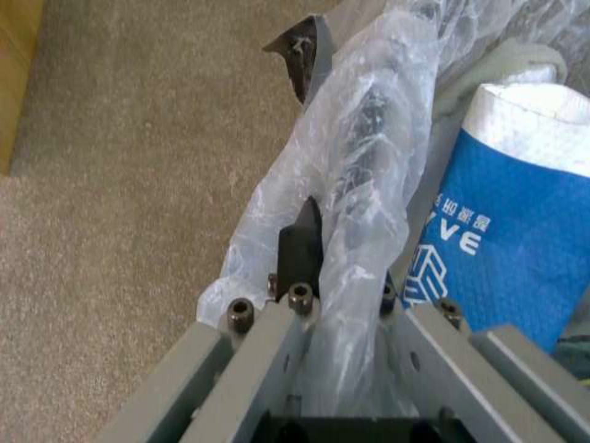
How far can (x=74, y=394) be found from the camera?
325 millimetres

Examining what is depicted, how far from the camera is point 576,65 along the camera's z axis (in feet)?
0.469

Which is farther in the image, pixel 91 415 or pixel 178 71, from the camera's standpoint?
pixel 178 71

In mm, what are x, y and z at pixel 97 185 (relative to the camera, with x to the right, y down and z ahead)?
(-241, -36, 369)

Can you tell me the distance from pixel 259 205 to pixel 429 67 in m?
0.089

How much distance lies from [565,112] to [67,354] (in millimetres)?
444

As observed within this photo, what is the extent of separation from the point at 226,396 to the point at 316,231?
6.6 centimetres

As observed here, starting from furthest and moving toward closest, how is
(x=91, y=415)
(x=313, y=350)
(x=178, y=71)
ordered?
(x=178, y=71), (x=91, y=415), (x=313, y=350)

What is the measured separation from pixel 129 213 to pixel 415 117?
0.356 m

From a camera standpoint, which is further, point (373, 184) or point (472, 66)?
point (472, 66)

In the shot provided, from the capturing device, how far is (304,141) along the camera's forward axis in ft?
0.498

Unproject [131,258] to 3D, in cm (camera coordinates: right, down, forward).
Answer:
(-19.6, 3.1, 36.2)

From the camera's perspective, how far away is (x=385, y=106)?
0.372 feet

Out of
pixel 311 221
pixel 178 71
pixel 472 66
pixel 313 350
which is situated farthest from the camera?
pixel 178 71

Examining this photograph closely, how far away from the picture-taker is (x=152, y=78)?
1.335 feet

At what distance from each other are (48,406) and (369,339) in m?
0.381

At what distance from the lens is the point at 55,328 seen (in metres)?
0.333

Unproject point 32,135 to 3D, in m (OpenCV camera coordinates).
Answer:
(-0.318, -0.082, 0.363)

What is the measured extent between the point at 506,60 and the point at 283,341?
146mm

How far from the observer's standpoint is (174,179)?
39.0 cm

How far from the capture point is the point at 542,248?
13.2 cm

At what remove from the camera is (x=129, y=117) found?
0.392 m
